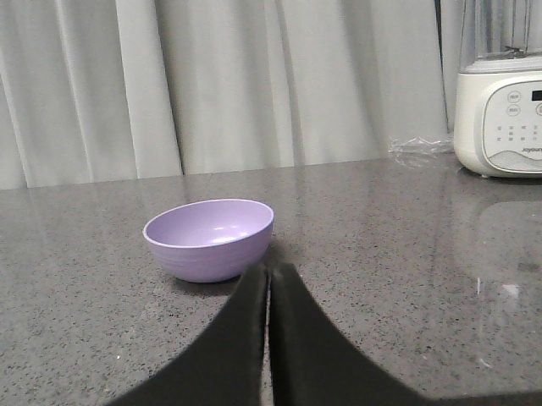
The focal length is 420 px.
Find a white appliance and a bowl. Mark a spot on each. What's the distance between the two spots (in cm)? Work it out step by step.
White appliance: at (497, 137), depth ≈ 61.6 cm
Bowl: at (226, 243), depth ≈ 37.1 cm
Gap in the image plane ≈ 38.8 cm
Depth gap = 61.6 − 37.1 = 24.5 cm
Straight-line distance = √(gap in the image plane² + depth gap²) = √(38.8² + 24.5²) = 45.9 cm
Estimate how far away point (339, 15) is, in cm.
79.4
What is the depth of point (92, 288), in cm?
43.8
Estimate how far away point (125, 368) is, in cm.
31.3
